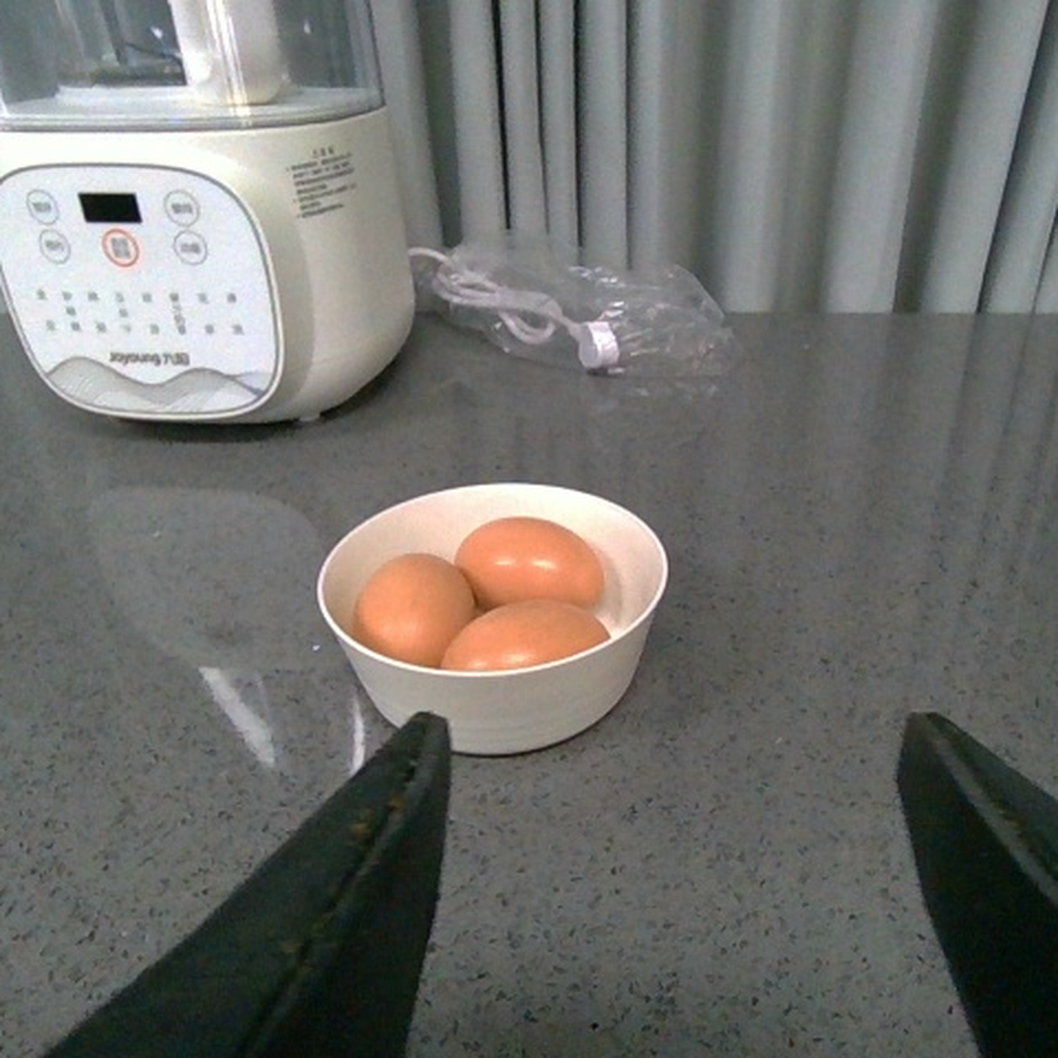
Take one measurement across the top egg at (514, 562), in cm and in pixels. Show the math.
True size ≈ 5.3 cm
Endpoints: (455, 562), (600, 562)
Size in pixels = 600 - 455 = 145 px
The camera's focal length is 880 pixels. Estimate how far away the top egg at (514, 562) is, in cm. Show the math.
Depth = focal length × true size / size in pixels = 880 × 5.3 / 145 = 32.2 cm
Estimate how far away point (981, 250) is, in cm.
70.2
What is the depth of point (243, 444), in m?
0.50
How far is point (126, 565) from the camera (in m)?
0.39
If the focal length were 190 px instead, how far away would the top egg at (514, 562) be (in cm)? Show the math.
Depth = focal length × true size / size in pixels = 190 × 5.3 / 145 = 6.9 cm
